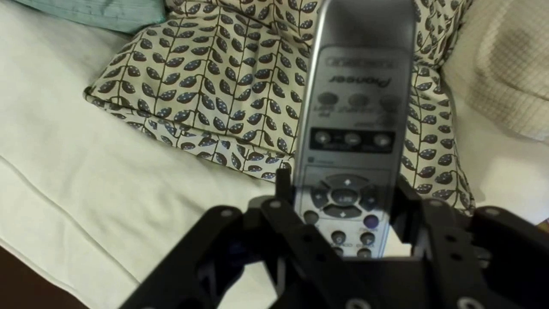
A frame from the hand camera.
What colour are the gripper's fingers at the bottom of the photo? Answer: The gripper's fingers are black.
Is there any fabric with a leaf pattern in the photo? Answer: Yes, there is.
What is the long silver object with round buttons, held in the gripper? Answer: A remote control
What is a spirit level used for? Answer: A spirit level is used to check whether a surface is perfectly horizontal or vertical.
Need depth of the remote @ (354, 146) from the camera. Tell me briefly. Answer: I'd estimate 13.4 cm.
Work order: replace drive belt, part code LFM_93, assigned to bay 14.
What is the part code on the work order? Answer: LFM_93
